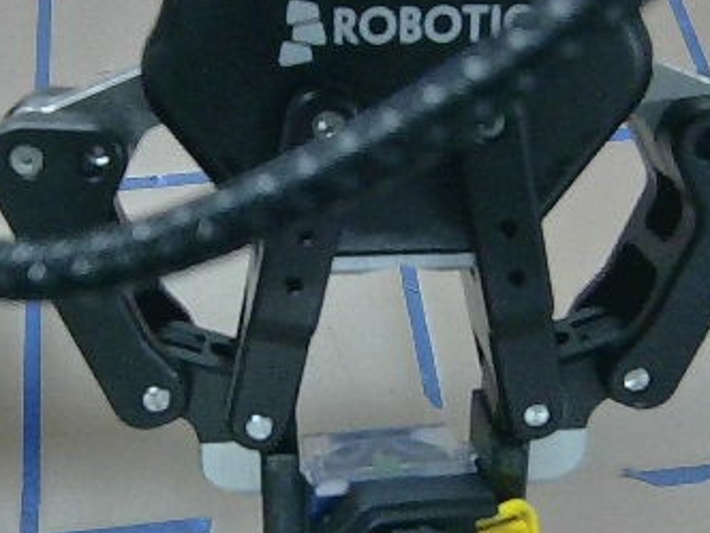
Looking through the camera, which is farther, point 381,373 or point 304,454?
point 381,373

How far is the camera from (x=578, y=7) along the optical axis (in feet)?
0.308

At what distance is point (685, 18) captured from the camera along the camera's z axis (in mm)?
755

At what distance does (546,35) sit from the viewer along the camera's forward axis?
9.6 cm

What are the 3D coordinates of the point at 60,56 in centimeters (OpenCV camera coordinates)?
(-21.8, -15.5, 72.8)

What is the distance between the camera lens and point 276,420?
0.591ft

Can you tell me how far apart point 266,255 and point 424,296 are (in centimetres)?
46.8

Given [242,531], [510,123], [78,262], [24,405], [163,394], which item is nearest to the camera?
[78,262]

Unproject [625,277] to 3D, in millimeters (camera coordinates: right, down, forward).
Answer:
(52, 2, 192)

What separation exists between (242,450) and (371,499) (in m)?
0.026

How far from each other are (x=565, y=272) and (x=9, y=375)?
35.4cm

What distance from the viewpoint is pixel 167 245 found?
0.345 ft

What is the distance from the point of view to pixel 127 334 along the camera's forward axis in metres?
0.173

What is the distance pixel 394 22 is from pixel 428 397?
462mm

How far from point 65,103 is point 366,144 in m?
0.077

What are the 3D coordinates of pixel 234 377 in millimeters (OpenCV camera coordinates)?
(-22, 20, 178)

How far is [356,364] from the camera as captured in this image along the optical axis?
23.78 inches

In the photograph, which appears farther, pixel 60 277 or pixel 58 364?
pixel 58 364

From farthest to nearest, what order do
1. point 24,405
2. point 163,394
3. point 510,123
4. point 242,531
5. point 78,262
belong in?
point 24,405 > point 242,531 > point 163,394 > point 510,123 > point 78,262

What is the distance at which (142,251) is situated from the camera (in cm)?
10.6

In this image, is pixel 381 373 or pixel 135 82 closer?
pixel 135 82

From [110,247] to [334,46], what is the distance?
5.8cm

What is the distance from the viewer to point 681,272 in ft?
0.577
